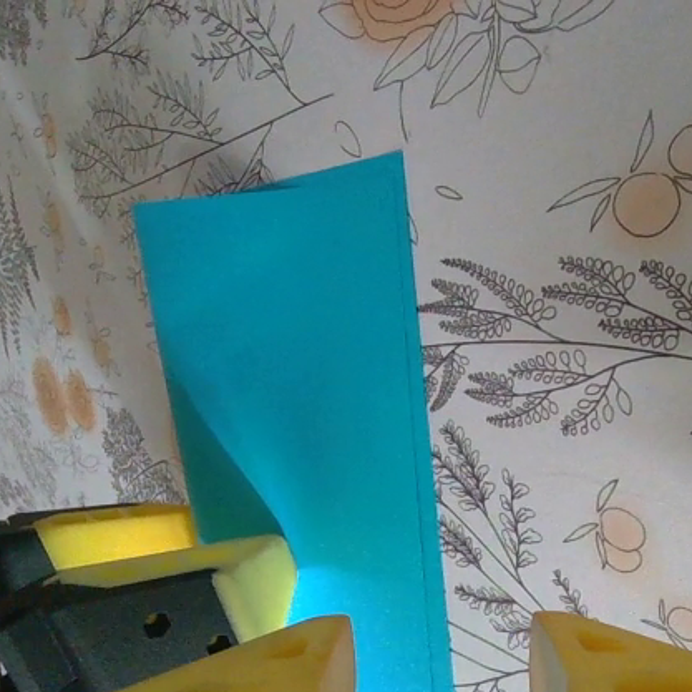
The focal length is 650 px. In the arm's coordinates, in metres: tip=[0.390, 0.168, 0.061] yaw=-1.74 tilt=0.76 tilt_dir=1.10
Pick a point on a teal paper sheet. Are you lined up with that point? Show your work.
Teal paper sheet: at (284, 289)
Spot straight below the gripper: (602, 533)
Gap right in the image: about -0.091 m
Gap up in the image: about 0.045 m
Image right, in the arm's axes = (cos(yaw), sin(yaw)) = (cos(-1.74), sin(-1.74)) = (-0.168, -0.986)
Image up, in the arm's axes = (-sin(yaw), cos(yaw)) = (0.986, -0.168)
Move = gap right * image right + gap up * image up = -0.091 * (-0.168, -0.986) + 0.045 * (0.986, -0.168) = (0.060, 0.082) m
New position = tip + move = (0.390, 0.168) + (0.060, 0.082) = (0.450, 0.250) m
Distance to move = sqrt(0.060^2 + 0.082^2) = 0.102 m
Lined up (within 0.02 m)? 0.102 >= 0.02, so no
